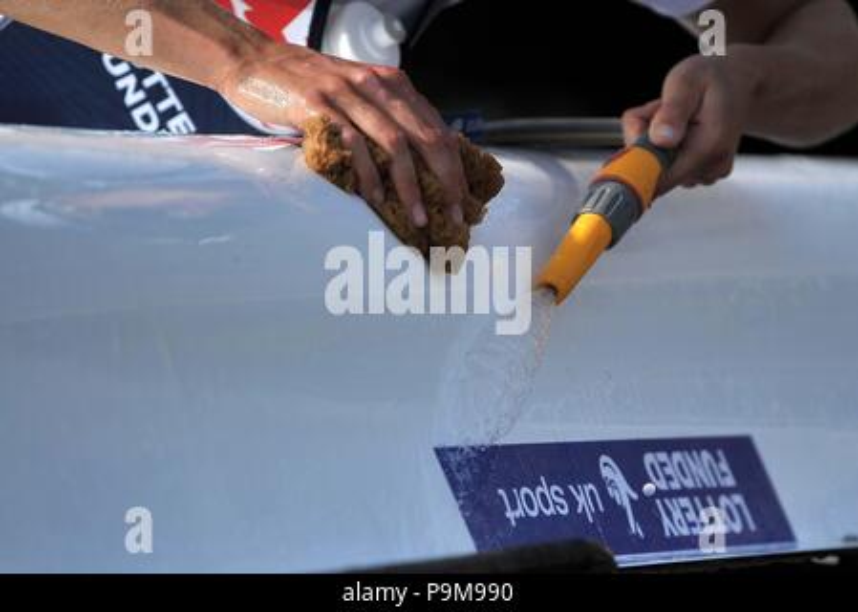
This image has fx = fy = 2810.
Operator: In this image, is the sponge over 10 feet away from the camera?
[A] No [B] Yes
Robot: A
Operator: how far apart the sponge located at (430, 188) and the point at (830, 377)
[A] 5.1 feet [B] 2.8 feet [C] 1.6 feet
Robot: C
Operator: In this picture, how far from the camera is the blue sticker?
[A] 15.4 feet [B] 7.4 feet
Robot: B
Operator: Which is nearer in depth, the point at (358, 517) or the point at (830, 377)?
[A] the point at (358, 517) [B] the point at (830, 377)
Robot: A
